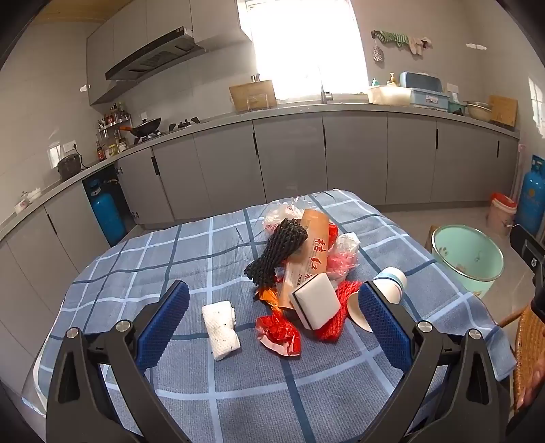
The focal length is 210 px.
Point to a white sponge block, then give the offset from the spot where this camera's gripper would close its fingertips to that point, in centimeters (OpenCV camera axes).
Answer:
(315, 301), offset (5.1, 5.9, 10.8)

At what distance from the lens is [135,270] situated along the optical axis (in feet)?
1.45

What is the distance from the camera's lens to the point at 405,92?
941 millimetres

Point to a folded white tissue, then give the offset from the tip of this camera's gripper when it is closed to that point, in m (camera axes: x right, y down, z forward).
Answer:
(220, 323), offset (-0.078, 0.113, 0.149)

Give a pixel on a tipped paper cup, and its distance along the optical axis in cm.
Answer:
(392, 280), 25.4 cm

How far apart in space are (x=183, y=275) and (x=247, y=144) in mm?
1042

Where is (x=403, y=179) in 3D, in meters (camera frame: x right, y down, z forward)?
(0.900, -0.306, 1.226)

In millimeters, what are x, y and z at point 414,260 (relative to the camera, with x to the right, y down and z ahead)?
(276, 71, 338)

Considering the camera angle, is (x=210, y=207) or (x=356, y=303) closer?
(x=356, y=303)

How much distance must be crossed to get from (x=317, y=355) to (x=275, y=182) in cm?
122.2

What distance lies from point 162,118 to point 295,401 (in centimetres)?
228.0

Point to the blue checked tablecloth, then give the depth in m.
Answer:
(191, 246), 0.506 m

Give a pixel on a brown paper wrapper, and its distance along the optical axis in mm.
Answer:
[307,251], 303 mm

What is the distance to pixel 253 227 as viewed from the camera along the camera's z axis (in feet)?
1.73

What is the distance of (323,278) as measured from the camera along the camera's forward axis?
0.26 metres

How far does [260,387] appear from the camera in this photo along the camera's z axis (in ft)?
0.66

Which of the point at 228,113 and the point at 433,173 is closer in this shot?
the point at 433,173

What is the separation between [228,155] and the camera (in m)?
1.31

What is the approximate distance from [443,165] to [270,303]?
1569 mm

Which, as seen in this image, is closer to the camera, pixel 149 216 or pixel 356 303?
pixel 356 303

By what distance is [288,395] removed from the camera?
18.9 cm

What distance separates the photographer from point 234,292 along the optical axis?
354 mm
